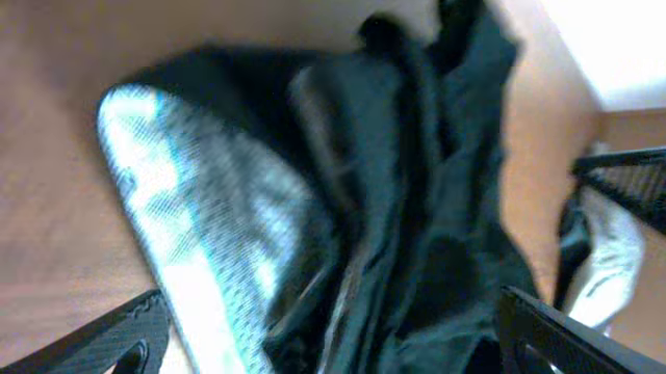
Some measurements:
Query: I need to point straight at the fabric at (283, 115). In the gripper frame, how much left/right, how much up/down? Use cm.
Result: 2.6 cm left, then 2.8 cm up
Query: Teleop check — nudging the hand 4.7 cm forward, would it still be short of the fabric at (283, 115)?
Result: Yes
